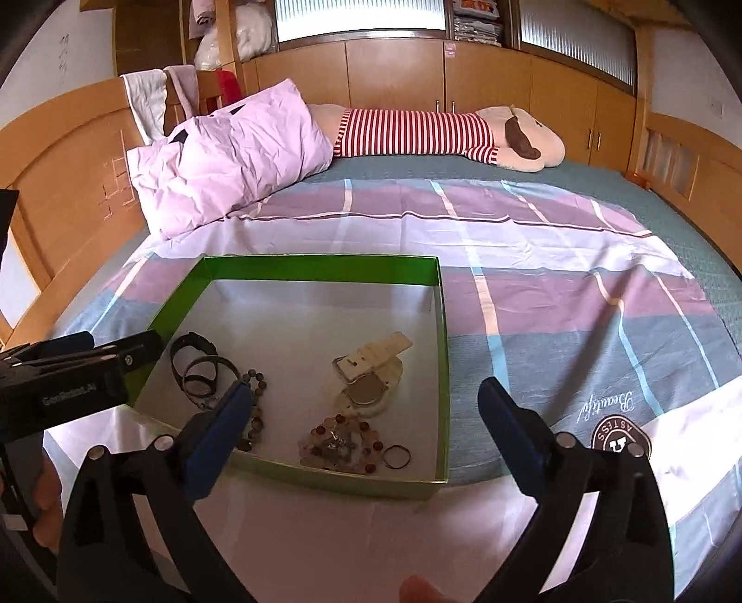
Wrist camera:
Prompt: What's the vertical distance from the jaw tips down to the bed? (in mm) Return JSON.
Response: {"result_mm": 115}

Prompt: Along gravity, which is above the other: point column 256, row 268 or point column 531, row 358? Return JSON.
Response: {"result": "point column 256, row 268"}

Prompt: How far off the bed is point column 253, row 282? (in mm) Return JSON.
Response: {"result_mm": 36}

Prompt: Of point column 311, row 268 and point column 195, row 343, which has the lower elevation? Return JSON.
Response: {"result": "point column 195, row 343"}

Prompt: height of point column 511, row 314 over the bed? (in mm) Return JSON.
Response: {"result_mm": 0}

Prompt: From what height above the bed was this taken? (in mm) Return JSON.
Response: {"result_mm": 229}

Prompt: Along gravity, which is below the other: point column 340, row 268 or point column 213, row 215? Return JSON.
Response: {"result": "point column 213, row 215"}

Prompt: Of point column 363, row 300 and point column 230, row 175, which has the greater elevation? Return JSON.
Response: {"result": "point column 230, row 175"}

